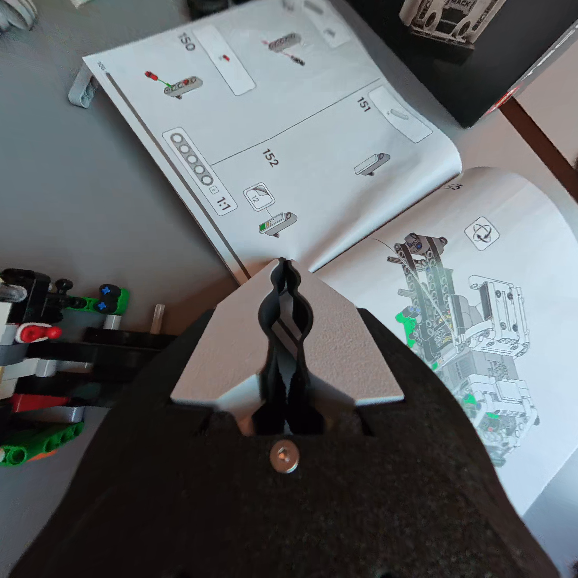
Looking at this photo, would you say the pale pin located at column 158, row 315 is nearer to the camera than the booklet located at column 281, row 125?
yes
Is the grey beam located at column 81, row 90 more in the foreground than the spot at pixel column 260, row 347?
no
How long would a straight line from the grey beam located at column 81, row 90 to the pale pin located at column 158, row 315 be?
approx. 16.1 centimeters
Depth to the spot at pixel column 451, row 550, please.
approx. 3.8 centimeters
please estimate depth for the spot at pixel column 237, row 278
approx. 14.9 centimeters
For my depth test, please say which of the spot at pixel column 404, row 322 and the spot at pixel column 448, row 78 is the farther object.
the spot at pixel column 448, row 78
